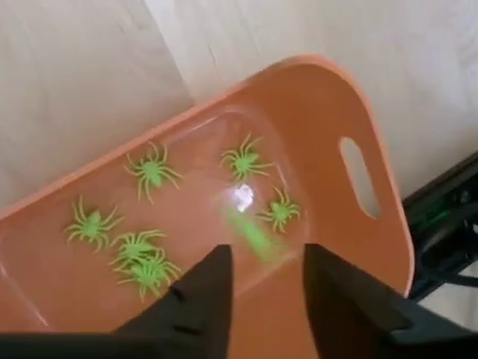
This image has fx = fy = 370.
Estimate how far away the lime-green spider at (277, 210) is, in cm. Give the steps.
Actual size ≈ 2.1 cm
Edges: (268, 220), (289, 200)
Apparent size = √((289 - 268)² + (220 - 200)²) = 29 px
Distance = focal length · actual size / apparent size = 370 · 2.1 / 29 = 26.8 cm
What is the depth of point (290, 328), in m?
0.22
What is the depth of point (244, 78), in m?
0.23
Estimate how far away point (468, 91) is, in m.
0.29
